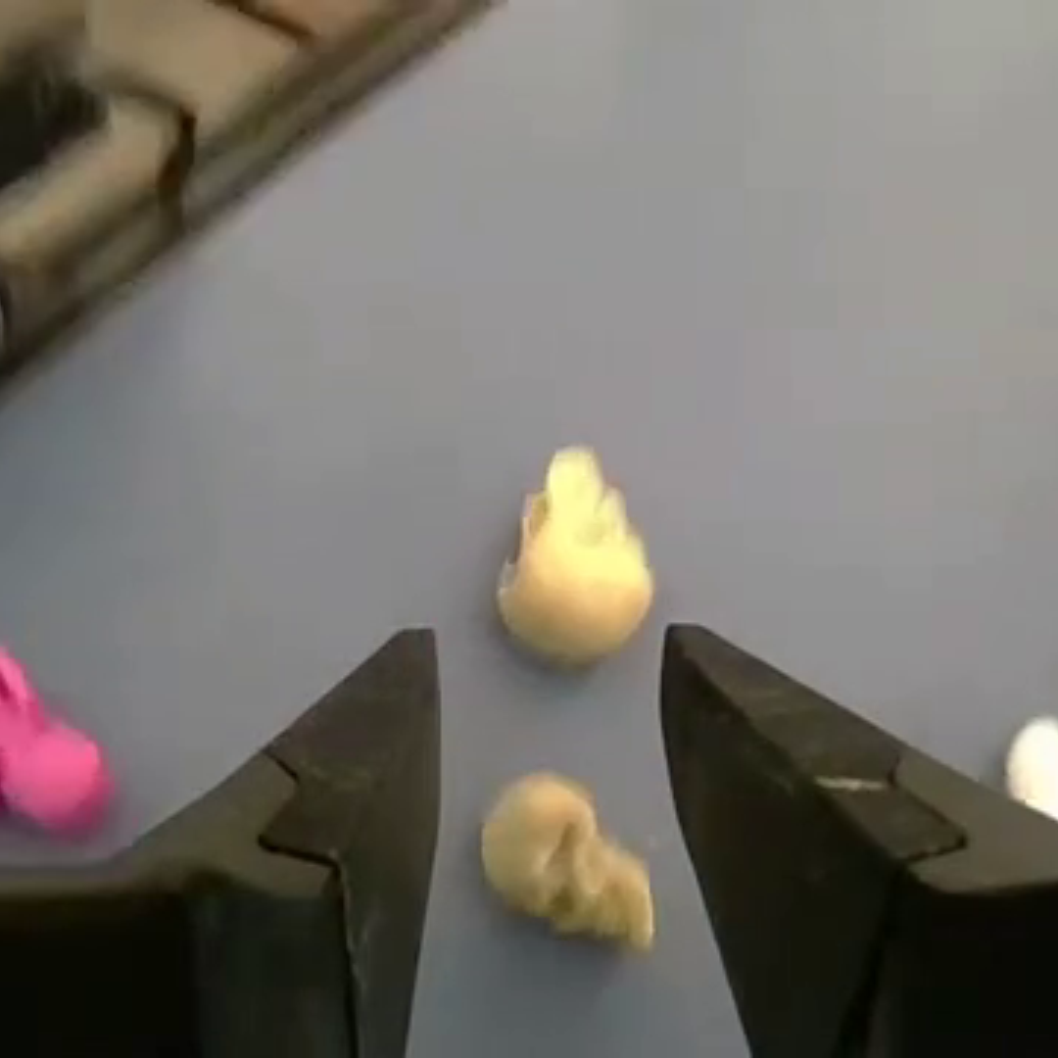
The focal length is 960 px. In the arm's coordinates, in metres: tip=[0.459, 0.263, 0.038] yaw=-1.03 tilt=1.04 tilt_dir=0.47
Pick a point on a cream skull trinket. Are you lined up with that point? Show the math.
Cream skull trinket: pixel (568, 862)
Going straight down, the gripper lands at: (506, 792)
Offset right in the picture ≈ 0.007 m
Offset up in the picture ≈ -0.010 m
Picture right, in the arm's axes = (cos(yaw), sin(yaw)) = (cos(-1.03), sin(-1.03)) = (0.515, -0.857)
Picture up, in the arm's axes = (-sin(yaw), cos(yaw)) = (0.857, 0.515)
Move = offset right * picture right + offset up * picture up = 0.007 * (0.515, -0.857) + (-0.010) * (0.857, 0.515) = (-0.005, -0.011) m
Goal = tip + move = (0.459, 0.263) + (-0.005, -0.011) = (0.454, 0.252) m
Distance to move = sqrt((-0.005)^2 + (-0.011)^2) = 0.012 m
Lined up (within 0.02 m)? 0.012 < 0.02, so yes
